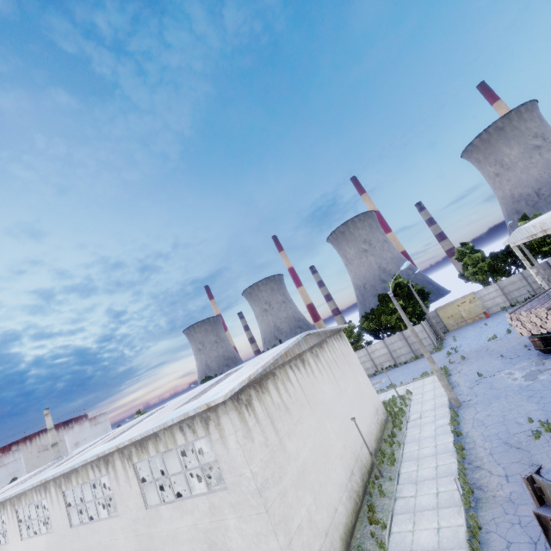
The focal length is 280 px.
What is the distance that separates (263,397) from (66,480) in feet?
46.8

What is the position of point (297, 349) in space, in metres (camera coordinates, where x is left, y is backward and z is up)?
(-1.35, -17.00, -4.54)

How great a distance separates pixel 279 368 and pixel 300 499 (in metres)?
5.41

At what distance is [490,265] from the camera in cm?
4247

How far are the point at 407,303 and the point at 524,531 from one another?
3313cm

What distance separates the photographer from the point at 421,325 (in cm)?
3650

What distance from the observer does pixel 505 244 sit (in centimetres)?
2811

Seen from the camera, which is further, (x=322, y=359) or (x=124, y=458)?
(x=322, y=359)

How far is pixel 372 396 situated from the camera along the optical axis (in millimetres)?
22359

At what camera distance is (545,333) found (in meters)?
19.2

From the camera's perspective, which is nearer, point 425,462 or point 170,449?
point 170,449

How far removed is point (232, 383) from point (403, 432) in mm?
14341

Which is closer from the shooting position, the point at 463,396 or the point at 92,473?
the point at 92,473

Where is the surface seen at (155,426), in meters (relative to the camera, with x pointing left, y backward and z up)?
(5.24, -12.03, -6.60)

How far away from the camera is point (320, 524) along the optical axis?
443 inches

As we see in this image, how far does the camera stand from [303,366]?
1652 centimetres

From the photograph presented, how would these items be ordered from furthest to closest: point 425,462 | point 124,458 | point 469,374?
point 469,374, point 425,462, point 124,458

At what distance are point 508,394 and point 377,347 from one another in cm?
2200

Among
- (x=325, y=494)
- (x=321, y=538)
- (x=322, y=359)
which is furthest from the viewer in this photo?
(x=322, y=359)

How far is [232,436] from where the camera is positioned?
408 inches

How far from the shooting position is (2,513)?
2136 centimetres

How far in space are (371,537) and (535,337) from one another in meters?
17.7

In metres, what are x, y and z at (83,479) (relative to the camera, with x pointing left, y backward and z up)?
(10.87, -15.57, -11.51)
